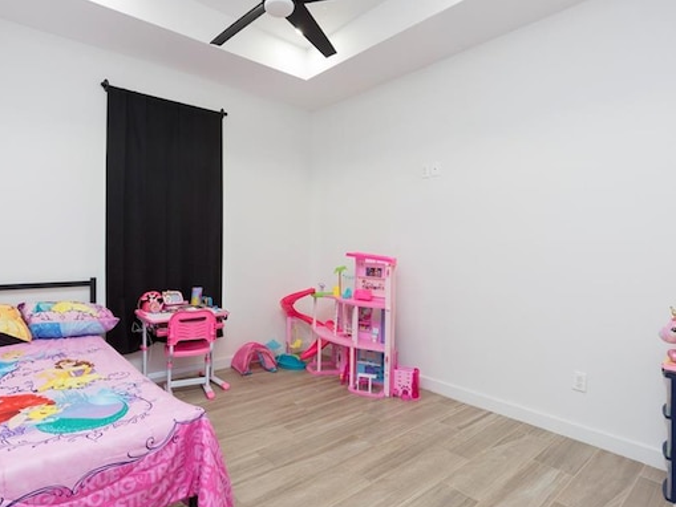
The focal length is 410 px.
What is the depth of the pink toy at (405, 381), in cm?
324.8
